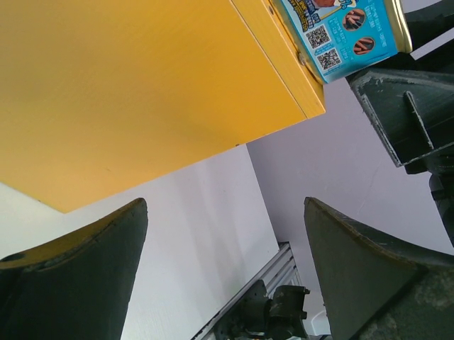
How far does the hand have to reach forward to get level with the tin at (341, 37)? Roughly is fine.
around 6 centimetres
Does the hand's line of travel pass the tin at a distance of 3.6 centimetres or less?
no
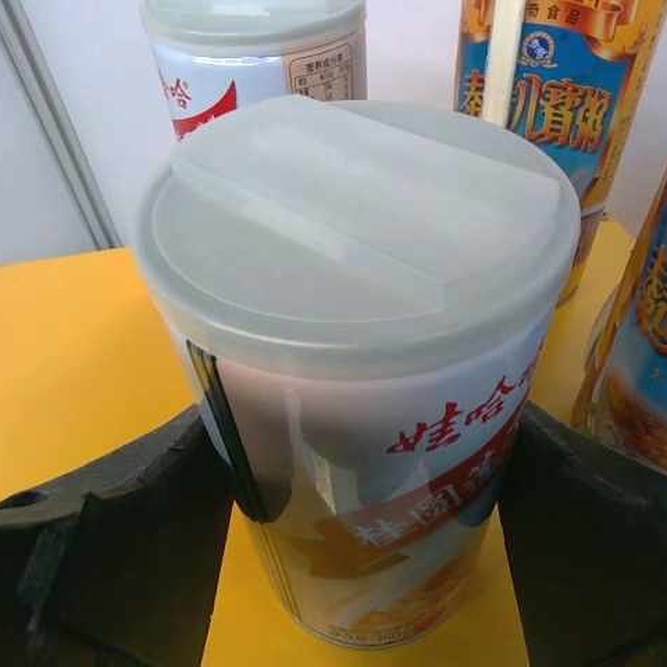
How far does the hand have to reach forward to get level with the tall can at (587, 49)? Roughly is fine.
around 8 centimetres
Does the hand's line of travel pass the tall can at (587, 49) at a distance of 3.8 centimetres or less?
no
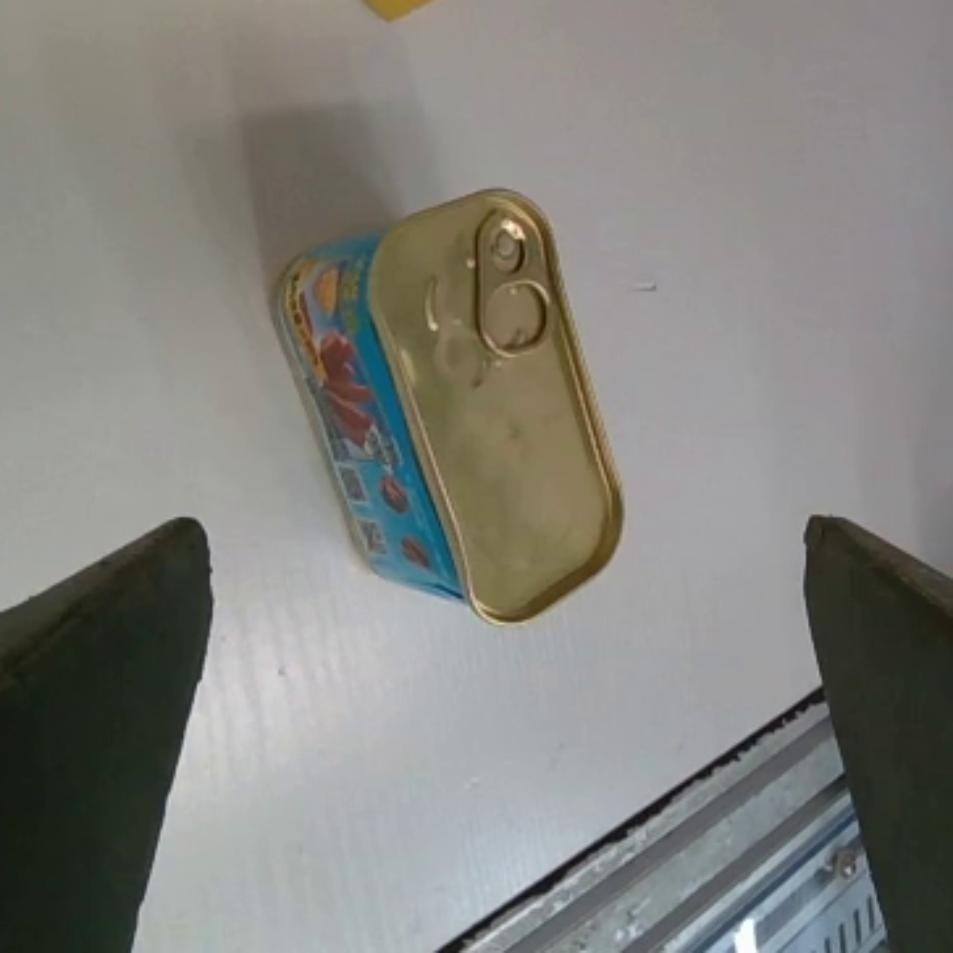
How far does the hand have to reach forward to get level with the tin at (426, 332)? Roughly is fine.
around 8 centimetres
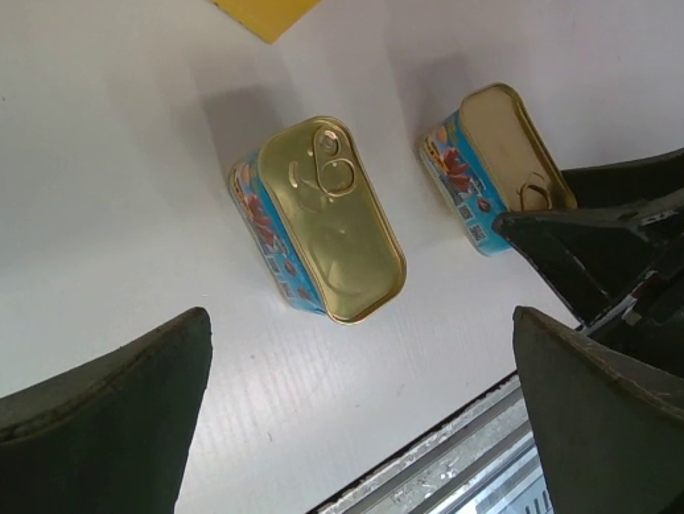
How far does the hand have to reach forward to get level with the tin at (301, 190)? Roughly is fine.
around 10 centimetres
